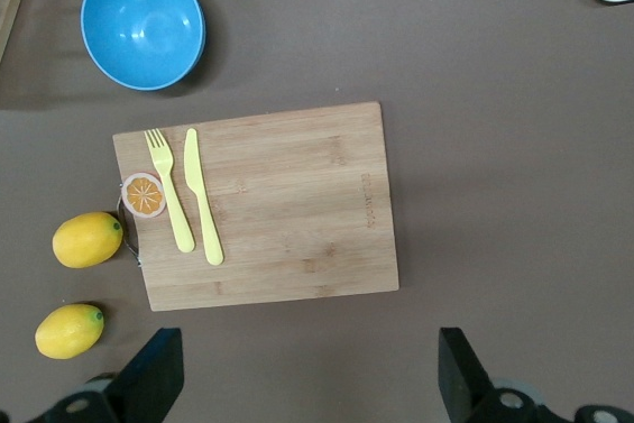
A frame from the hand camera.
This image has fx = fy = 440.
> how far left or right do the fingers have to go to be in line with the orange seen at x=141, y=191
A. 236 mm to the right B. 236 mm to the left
B. 236 mm to the left
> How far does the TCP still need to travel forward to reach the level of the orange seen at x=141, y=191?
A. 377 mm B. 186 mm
A. 377 mm
